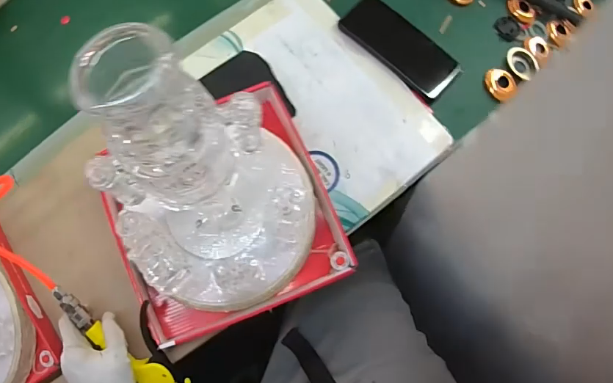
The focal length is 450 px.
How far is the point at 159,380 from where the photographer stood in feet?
1.492

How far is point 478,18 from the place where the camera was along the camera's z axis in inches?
24.31

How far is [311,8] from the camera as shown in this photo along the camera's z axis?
0.592 m

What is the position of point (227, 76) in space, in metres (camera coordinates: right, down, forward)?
(-0.102, -0.153, 0.578)

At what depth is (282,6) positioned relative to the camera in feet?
1.933

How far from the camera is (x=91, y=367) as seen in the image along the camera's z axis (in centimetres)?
41.8

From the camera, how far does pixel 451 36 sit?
1.973ft

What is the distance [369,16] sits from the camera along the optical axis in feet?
1.954

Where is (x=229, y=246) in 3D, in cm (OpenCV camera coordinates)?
(-8.1, 5.9, 47.1)

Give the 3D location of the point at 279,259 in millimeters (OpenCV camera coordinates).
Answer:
(-28, 71, 470)

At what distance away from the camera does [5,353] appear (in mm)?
419

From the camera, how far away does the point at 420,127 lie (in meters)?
0.561
